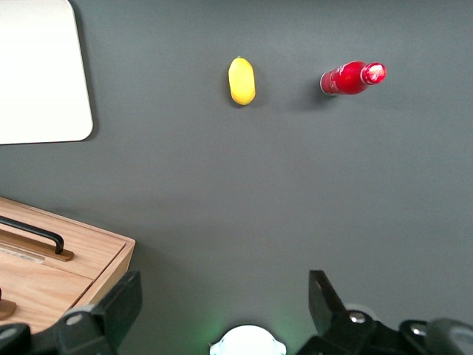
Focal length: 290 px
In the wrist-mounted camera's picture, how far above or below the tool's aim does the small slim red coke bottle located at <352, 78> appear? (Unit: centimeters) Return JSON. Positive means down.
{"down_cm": -16.4}
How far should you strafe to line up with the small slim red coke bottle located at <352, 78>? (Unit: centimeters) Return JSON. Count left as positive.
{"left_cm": -17.2}
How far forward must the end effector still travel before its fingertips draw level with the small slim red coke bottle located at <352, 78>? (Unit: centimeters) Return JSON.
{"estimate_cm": 28.2}
